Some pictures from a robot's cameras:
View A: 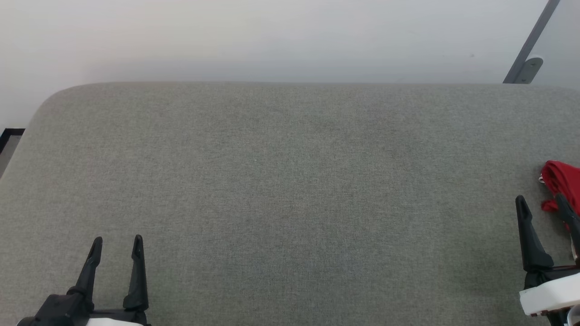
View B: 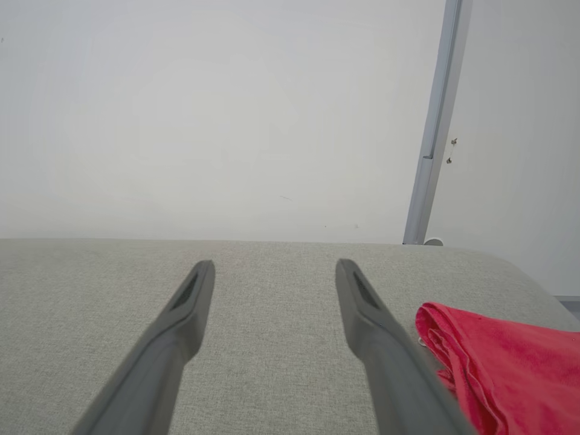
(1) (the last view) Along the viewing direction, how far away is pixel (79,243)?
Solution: about 48.1 cm
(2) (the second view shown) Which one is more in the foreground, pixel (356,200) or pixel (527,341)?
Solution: pixel (527,341)
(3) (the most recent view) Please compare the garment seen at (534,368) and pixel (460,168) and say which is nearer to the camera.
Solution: the garment seen at (534,368)
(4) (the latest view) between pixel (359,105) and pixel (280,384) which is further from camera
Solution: pixel (359,105)
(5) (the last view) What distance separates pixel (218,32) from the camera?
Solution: about 49.8 cm
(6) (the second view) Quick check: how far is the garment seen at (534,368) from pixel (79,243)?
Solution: about 59.9 cm
